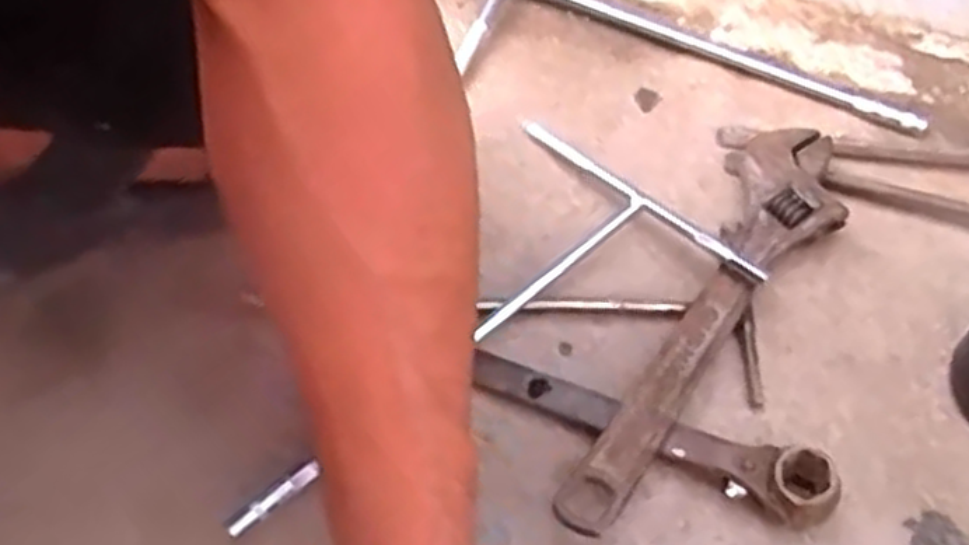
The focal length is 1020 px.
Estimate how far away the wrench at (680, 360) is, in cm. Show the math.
Opposite edges: (828, 140), (553, 501)
True size across the line of sight ≈ 25.3 cm
Size in pixels = sqrt((828 - 553)^2 + (501 - 140)^2) = 454 px
Depth = focal length * true size / size in pixels = 1020 * 25.3 / 454 = 56.8 cm
